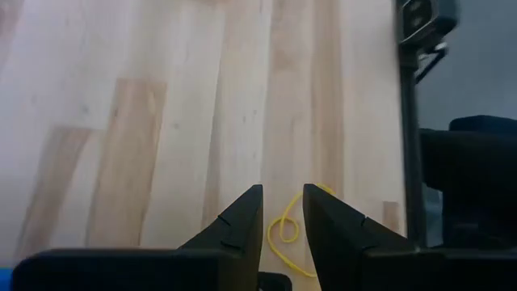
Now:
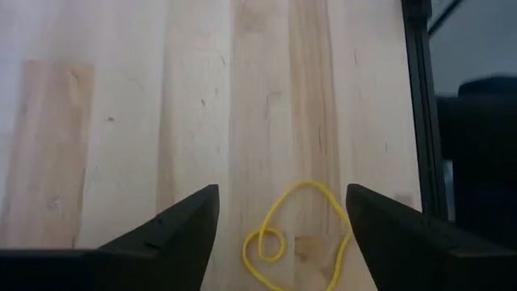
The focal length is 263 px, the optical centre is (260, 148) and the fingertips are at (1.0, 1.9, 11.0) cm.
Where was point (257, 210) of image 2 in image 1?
[280, 203]
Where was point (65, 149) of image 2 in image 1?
[142, 147]
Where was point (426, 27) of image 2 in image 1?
[414, 74]
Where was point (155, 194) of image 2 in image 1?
[205, 184]
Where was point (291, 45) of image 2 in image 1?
[312, 81]
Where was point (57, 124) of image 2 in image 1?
[137, 126]
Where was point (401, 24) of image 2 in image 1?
[394, 71]
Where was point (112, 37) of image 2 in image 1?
[181, 64]
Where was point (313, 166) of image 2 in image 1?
[324, 175]
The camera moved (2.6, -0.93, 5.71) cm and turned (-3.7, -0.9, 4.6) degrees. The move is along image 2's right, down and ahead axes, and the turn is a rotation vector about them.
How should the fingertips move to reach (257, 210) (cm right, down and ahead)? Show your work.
In image 1: (280, 203)
Lens distortion: small
Without the rotation = (280, 203) rotated by (3.7, 0.9, -4.6) degrees = (288, 184)
Shift in x = 288 - 257 = 31 px
Pixels from centre = 288 - 260 = 28 px
Depth = (focal length * move right - pixels from centre * move ahead) / shift = (263 * 2.6 - 28 * 5.71) / 31 = (683.8 - 159.88) / 31 = 523.92 / 31 = 16.9 cm
Right of the camera = (x - centre x) * depth / focal length = (257 - 260) * 16.9 / 263 = -0.2 cm
Down from the camera = (y - centre y) * depth / focal length = (210 - 148) * 16.9 / 263 = 4.0 cm
Offset = (right, down, depth) - fingertips = (-0.2, 4.0, 16.9) - (1.0, 1.9, 11.0) = (-1.2, 2.1, 5.9) cm
Between the fingers? no
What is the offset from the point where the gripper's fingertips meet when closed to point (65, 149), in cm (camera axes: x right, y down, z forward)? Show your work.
In image 1: (142, 147)
Lens distortion: small
Without the rotation = (142, 147) rotated by (3.7, 0.9, -4.6) degrees = (146, 139)
Shift in x = 146 - 65 = 81 px
Pixels from centre = 146 - 260 = -114 px
Depth = (focal length * move right - pixels from centre * move ahead) / shift = (263 * 2.6 - (-114) * 5.71) / 81 = (683.8 - (-650.94)) / 81 = 1334.74 / 81 = 16.5 cm
Right of the camera ~ -12.4 cm
Down from the camera ~ 0.1 cm
Offset = (right, down, depth) - fingertips = (-12.4, 0.1, 16.5) - (1.0, 1.9, 11.0) = (-13.4, -1.8, 5.5) cm
Between the fingers? no
